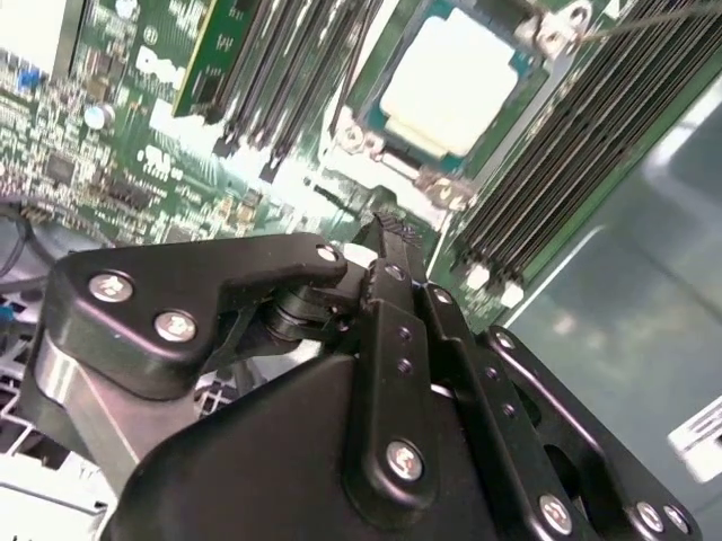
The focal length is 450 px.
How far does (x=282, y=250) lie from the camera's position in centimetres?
10.5

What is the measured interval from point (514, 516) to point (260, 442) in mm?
39

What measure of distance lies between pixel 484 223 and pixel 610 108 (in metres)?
0.069

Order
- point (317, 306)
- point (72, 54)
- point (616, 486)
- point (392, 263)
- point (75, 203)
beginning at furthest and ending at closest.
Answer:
point (75, 203), point (72, 54), point (392, 263), point (317, 306), point (616, 486)

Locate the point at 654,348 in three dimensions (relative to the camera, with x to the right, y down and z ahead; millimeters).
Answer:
(101, 27, 151)

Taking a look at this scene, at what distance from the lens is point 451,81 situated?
6.76 inches

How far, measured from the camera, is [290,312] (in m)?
0.113

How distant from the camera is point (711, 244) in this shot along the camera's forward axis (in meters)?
0.150

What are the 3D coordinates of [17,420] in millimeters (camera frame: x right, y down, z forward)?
(-153, 68, 198)

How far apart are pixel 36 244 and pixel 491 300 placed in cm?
22.9

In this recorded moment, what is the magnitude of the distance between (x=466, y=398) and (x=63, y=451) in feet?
0.647

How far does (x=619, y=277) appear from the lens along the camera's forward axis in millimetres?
179

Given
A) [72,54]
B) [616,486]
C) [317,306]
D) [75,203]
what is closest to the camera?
[616,486]

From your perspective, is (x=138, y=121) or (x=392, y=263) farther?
(x=138, y=121)

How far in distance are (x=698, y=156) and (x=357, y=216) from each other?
0.140m

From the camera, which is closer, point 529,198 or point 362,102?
point 362,102

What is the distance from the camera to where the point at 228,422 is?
63 millimetres

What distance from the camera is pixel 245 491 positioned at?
5.4cm

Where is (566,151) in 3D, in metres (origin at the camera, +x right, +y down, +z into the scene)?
(0.089, -0.050, 0.191)

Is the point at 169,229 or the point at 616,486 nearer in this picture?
the point at 616,486

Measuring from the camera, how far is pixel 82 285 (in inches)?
2.57

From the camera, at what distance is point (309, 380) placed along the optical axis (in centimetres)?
7.7

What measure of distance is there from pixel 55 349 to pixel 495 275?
180mm
